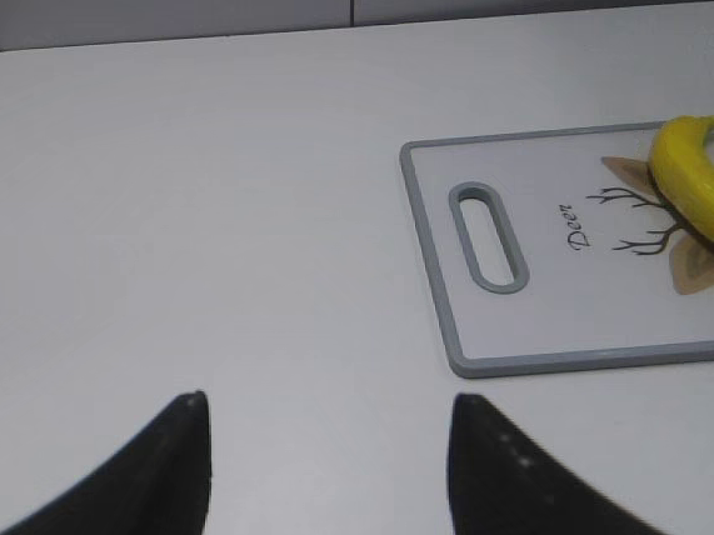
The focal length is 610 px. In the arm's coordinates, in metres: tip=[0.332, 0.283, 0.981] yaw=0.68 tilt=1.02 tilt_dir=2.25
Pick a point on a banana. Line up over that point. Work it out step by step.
Banana: at (682, 169)
Where the gripper would land: below the image
Error right in the image ≈ 0.256 m
Error up in the image ≈ 0.285 m
Image right, in the arm's axes = (cos(yaw), sin(yaw)) = (cos(0.68), sin(0.68)) = (0.778, 0.629)
Image up, in the arm's axes = (-sin(yaw), cos(yaw)) = (-0.629, 0.778)
Move = error right × image right + error up × image up = 0.256 × (0.778, 0.629) + 0.285 × (-0.629, 0.778) = (0.020, 0.383) m
New position = tip + move = (0.332, 0.283) + (0.020, 0.383) = (0.352, 0.666) m
Distance to move = √(0.020² + 0.383²) = 0.384 m
Lined up already (within 0.02 m)? 0.384 ≥ 0.02, so no
